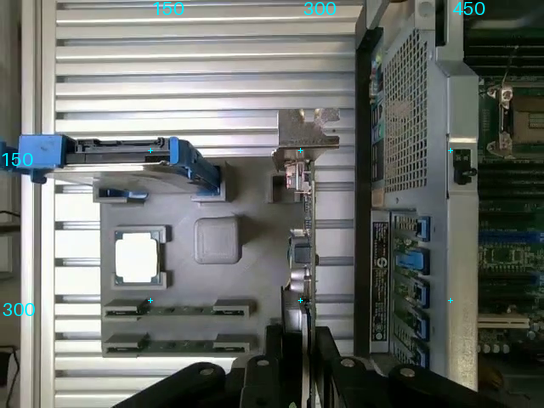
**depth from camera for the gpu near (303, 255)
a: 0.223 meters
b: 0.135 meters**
b

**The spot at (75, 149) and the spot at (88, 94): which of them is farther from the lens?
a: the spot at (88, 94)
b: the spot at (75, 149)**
a

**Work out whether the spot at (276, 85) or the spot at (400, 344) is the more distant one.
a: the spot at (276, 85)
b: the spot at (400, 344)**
a

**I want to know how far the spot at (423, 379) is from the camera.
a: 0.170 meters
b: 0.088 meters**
b

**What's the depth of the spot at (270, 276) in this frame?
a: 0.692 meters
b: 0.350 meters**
b

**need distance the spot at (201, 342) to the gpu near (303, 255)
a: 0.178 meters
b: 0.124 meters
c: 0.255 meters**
c

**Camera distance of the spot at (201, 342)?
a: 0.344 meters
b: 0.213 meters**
a

